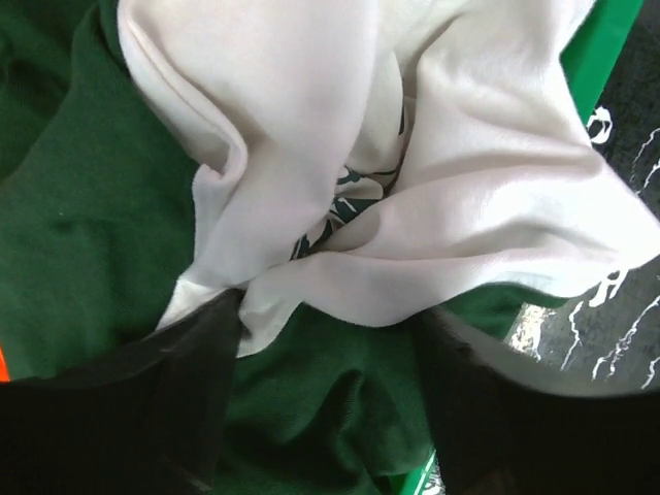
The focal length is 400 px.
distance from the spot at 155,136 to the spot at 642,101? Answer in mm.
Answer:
Best guess: 219 mm.
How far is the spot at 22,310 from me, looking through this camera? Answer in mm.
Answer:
149 mm from the camera.
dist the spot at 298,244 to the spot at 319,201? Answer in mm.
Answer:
About 17 mm apart.
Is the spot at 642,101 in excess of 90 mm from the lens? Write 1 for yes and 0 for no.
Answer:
1
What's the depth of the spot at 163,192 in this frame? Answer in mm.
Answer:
I'd say 111 mm.
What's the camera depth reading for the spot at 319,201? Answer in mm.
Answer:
Its depth is about 108 mm.
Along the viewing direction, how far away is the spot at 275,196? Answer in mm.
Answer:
I'd estimate 105 mm.
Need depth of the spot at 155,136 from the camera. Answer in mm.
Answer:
It's about 100 mm away.
